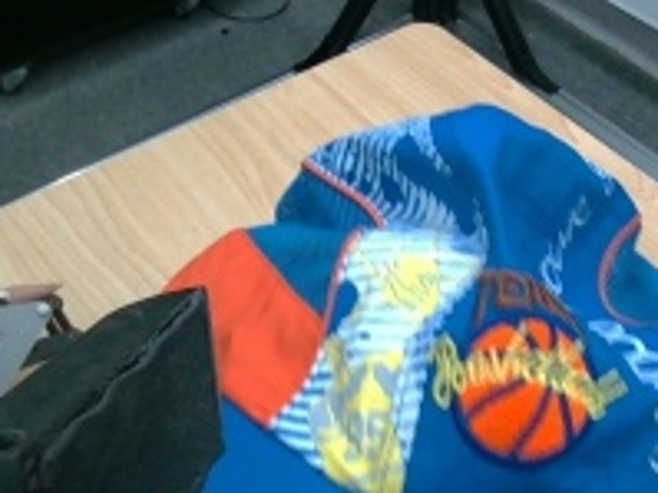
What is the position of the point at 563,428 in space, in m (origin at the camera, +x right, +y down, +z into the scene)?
(0.052, 0.041, 0.152)

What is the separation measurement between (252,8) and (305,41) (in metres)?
0.189

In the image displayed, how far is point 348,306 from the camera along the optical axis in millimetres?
189

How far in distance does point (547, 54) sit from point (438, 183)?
63.30 inches

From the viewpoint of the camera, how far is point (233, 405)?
0.205m

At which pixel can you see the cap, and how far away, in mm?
[484,421], 154 mm

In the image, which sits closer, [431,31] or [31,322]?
[31,322]

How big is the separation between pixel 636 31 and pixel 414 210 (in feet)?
5.360

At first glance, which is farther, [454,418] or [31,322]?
[31,322]

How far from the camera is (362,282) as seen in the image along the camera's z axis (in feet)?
0.617

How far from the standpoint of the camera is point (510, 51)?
1522 mm

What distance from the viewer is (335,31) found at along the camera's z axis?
5.215 ft

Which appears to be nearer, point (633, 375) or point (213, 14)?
point (633, 375)

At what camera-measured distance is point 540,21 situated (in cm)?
175.1

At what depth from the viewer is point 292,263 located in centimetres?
22.2

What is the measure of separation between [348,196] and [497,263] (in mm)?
80

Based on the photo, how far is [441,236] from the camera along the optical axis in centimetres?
19.3

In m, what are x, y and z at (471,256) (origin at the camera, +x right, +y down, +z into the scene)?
(0.036, 0.003, 0.181)
